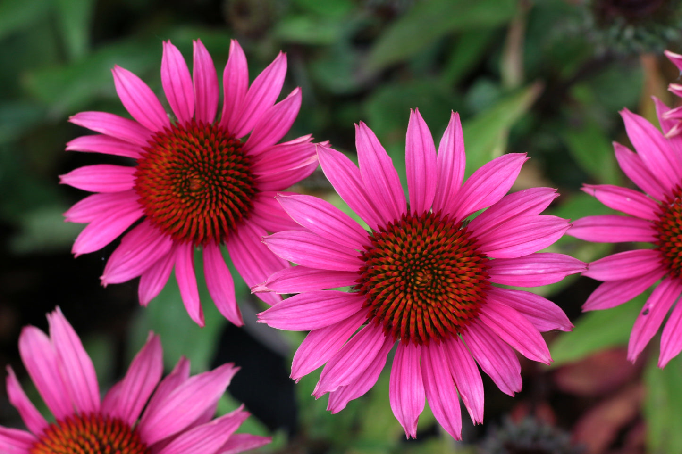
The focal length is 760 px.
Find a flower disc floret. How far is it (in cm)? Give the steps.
Pixel: (424, 279)
Endpoints: (412, 343), (433, 213)
Apparent size = sqrt((433 - 412)^2 + (343 - 213)^2) = 132 px
Actual size ≈ 3.5 cm
Distance = focal length * actual size / apparent size = 760 * 3.5 / 132 = 20.2 cm
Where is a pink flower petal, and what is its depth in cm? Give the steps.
Pixel: (311, 311)
Endpoints: (259, 319), (361, 302)
Apparent size = sqrt((361 - 259)^2 + (319 - 302)^2) = 103 px
Actual size ≈ 2.6 cm
Distance = focal length * actual size / apparent size = 760 * 2.6 / 103 = 19.2 cm
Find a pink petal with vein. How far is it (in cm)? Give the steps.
Pixel: (420, 163)
Endpoints: (417, 109), (421, 212)
Apparent size = sqrt((421 - 417)^2 + (212 - 109)^2) = 103 px
Actual size ≈ 2.7 cm
Distance = focal length * actual size / apparent size = 760 * 2.7 / 103 = 19.9 cm
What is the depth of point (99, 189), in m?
0.221
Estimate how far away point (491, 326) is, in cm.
19.7
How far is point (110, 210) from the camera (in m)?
0.225
